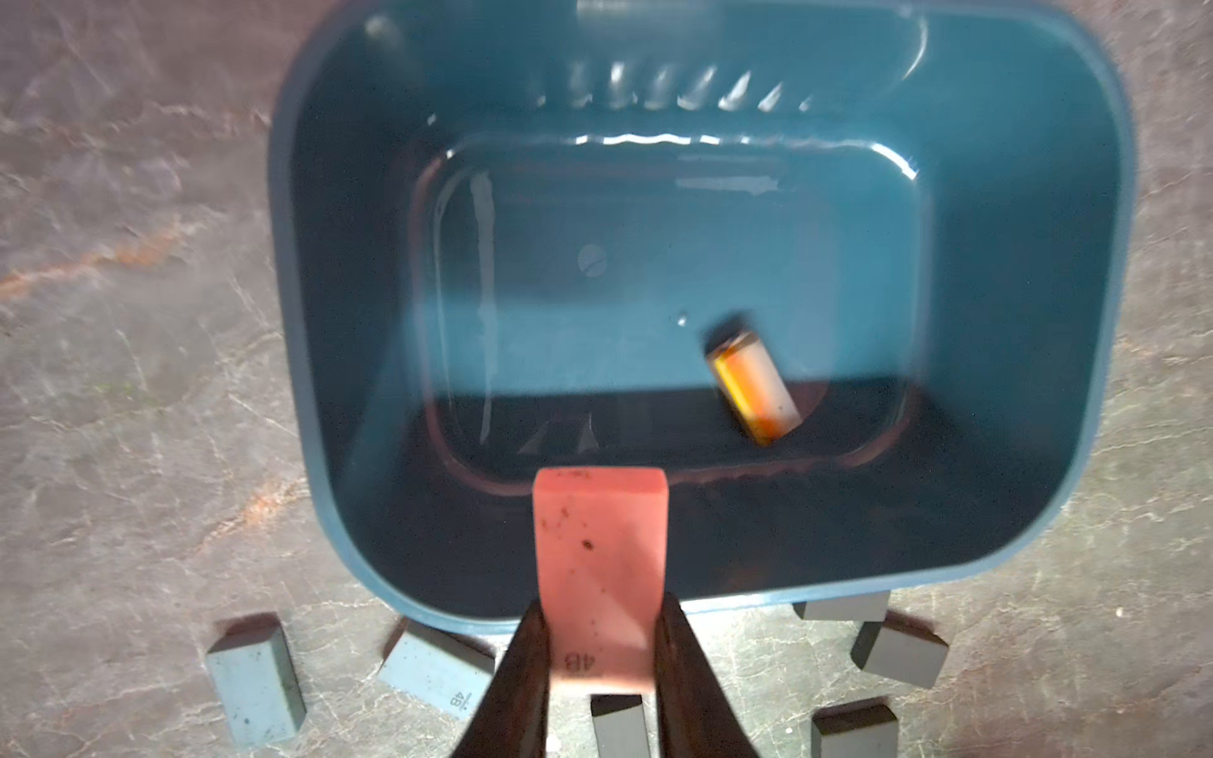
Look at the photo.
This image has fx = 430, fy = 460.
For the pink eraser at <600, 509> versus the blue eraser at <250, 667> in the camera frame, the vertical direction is up.
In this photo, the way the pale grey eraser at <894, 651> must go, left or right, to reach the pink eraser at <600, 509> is left.
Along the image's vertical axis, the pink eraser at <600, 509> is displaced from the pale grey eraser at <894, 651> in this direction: up.
